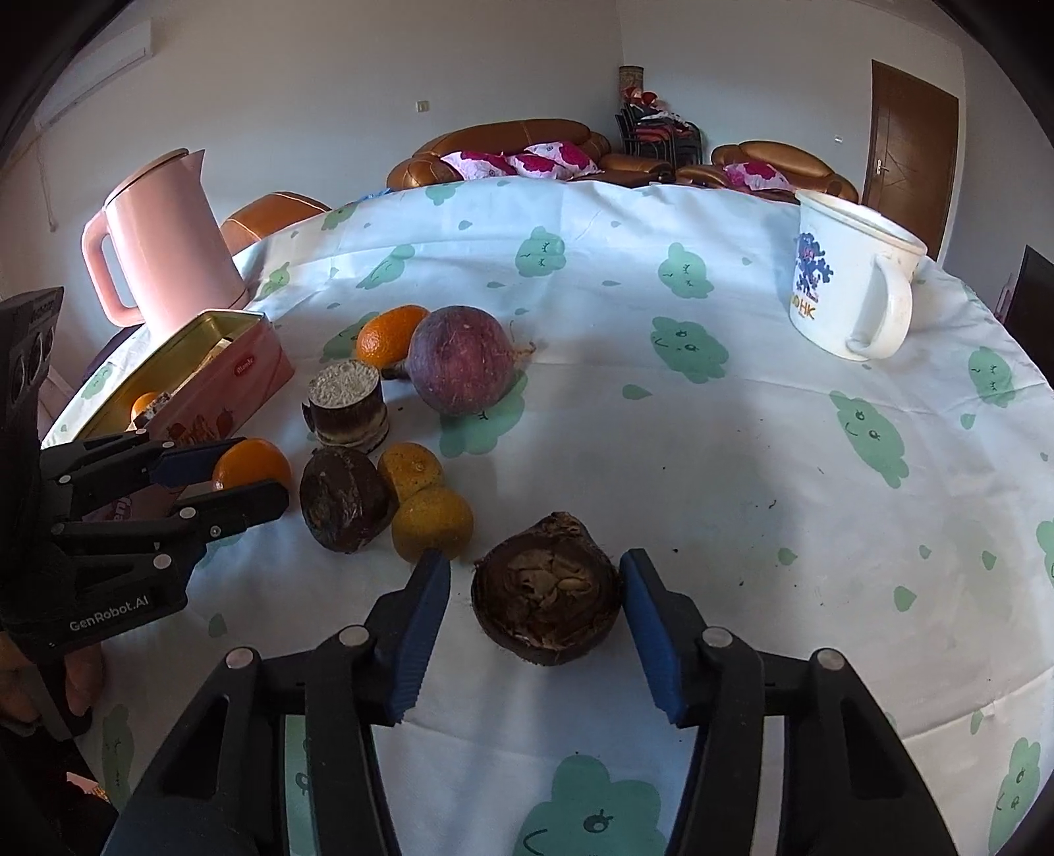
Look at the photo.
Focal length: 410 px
Estimate depth: the dark brown fruit. Use inches. Digits only.
4.0
Grasp planning: width of the dark brown fruit, in inches? Digits only.
1.6
